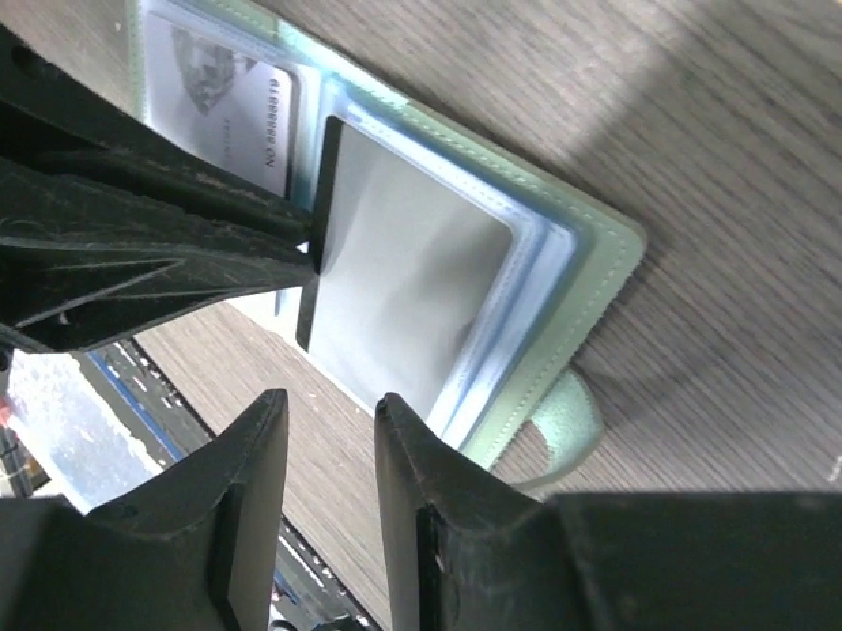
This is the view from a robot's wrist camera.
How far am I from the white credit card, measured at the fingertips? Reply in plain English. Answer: The fingertips are 89 millimeters from the white credit card.
